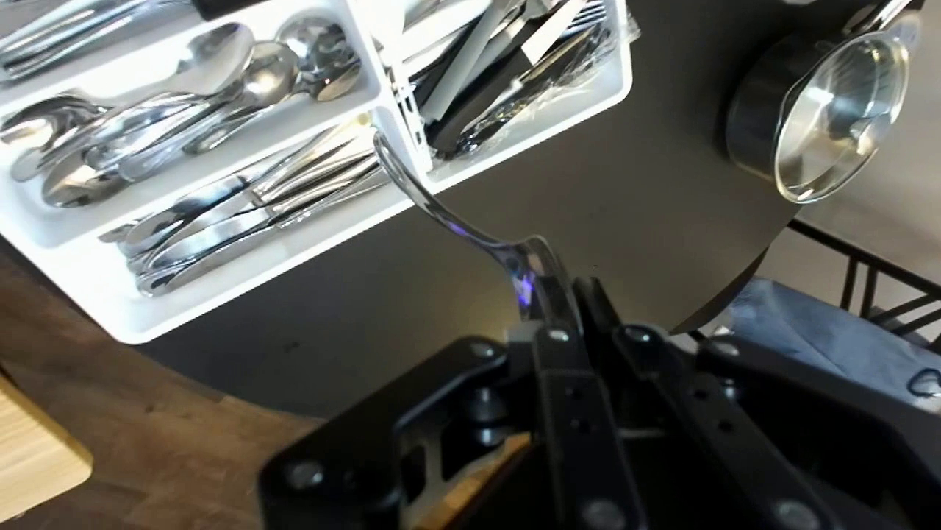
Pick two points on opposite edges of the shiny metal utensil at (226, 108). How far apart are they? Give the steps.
True span ≈ 14.5 cm
Edges: (149, 176), (293, 52)
Apparent span = √((293 - 149)² + (176 - 52)²) = 190 px
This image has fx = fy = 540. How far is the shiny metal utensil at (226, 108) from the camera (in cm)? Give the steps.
Distance from the camera = focal length × true span / apparent span = 540 × 14.5 / 190 = 41.2 cm
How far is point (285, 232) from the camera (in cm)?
47.6
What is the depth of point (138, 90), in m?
0.381
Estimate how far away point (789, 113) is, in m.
0.604
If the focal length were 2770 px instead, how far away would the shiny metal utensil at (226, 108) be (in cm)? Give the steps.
Distance from the camera = focal length × true span / apparent span = 2770 × 14.5 / 190 = 211.4 cm
